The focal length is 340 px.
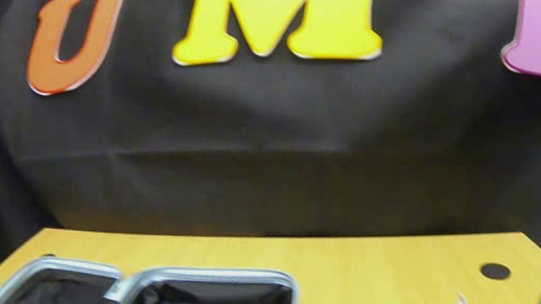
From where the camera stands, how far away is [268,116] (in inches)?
21.00

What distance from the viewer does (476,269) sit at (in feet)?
1.335

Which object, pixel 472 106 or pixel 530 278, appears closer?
pixel 530 278

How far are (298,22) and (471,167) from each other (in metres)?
0.404

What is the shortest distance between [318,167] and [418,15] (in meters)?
0.327

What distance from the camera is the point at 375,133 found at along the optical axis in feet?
1.661

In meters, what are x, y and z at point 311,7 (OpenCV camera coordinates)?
(0.040, -0.262, 0.494)

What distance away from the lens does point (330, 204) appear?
547 millimetres

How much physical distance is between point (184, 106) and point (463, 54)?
466mm

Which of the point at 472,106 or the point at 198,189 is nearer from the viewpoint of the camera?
the point at 472,106

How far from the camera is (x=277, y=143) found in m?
0.539

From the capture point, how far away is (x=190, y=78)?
55.1 centimetres

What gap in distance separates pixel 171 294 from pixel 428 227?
17.62 inches

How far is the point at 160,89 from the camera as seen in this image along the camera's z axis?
56.7cm

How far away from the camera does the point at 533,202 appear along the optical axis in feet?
1.530

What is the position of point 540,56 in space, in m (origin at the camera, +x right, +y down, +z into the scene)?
(0.430, -0.218, 0.416)
